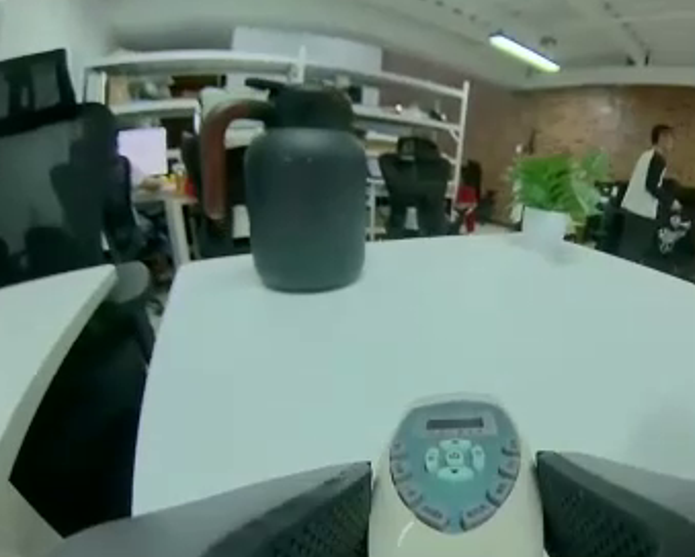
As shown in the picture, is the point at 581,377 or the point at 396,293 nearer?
the point at 581,377

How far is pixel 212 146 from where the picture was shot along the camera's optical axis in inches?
11.71

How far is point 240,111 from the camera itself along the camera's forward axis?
0.300 meters

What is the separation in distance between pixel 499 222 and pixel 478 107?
2.278 metres

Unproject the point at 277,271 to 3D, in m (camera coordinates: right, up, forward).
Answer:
(-0.076, 0.008, 0.353)

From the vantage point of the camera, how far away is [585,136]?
3.330m

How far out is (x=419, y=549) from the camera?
59mm

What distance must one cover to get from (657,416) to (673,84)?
4762 mm

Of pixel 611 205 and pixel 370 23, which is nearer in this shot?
pixel 611 205

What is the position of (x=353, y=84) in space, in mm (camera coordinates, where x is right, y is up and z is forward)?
(-47, 2202, 3354)

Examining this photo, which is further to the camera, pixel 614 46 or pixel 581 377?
pixel 614 46

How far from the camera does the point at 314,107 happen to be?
311 mm

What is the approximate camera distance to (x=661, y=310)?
0.894 feet

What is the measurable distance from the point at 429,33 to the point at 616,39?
2300 mm

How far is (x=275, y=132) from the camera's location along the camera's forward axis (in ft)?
1.036

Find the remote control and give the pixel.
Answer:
[456, 490]

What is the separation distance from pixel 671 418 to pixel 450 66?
16.336 ft

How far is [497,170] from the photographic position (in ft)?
16.219
